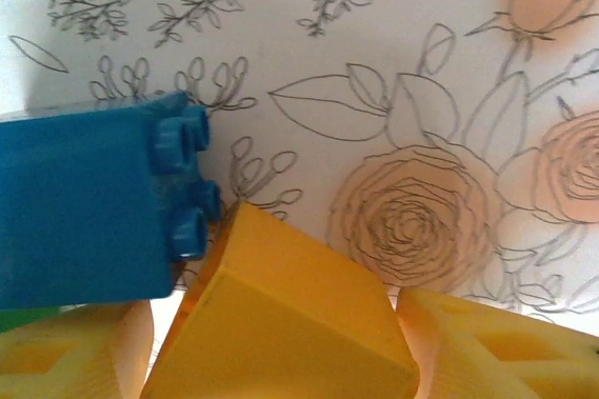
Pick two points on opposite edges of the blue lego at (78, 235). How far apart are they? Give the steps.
Actual span ≈ 3.1 cm
Edge pixels: (59, 114), (89, 303)
Span in the image = √((89 − 59)² + (303 − 114)²) = 191 px
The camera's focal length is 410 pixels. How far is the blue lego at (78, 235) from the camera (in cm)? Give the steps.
Depth = focal length × actual span ÷ span in the image = 410 × 3.1 ÷ 191 = 6.7 cm
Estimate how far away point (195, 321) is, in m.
0.068
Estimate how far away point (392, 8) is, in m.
0.084
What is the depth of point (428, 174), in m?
0.092
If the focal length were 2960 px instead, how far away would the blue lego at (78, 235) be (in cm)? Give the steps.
Depth = focal length × actual span ÷ span in the image = 2960 × 3.1 ÷ 191 = 48.0 cm
